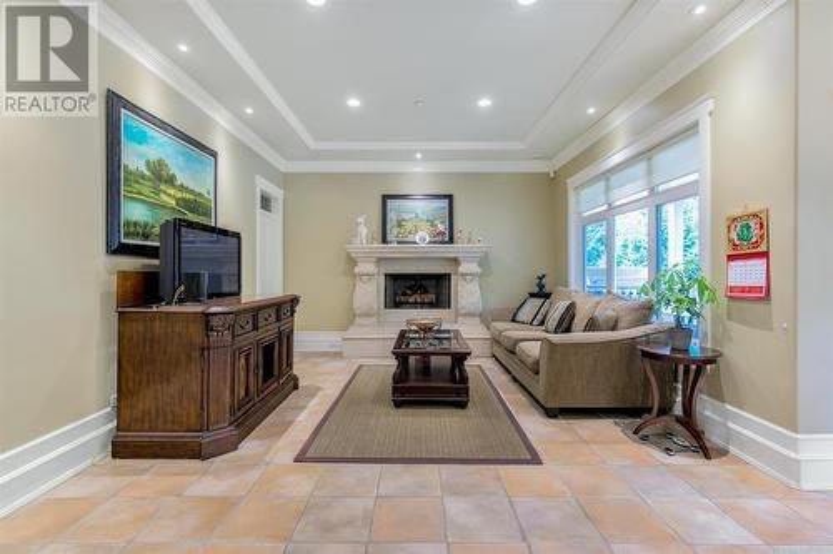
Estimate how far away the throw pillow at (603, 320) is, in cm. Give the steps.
Edge pixels: (587, 322), (616, 321)
Real size ≈ 27.3 cm
Size in pixels = √((616 − 587)² + (322 − 321)²) = 29 px
Focal length ≈ 420 px
Distance = focal length × real size / size in pixels = 420 × 27.3 / 29 = 395.4 cm
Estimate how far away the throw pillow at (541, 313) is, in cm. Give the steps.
Edge pixels: (549, 298), (535, 326)
Real size ≈ 40.3 cm
Size in pixels = √((549 − 535)² + (326 − 298)²) = 31 px
Distance = focal length × real size / size in pixels = 420 × 40.3 / 31 = 546.0 cm
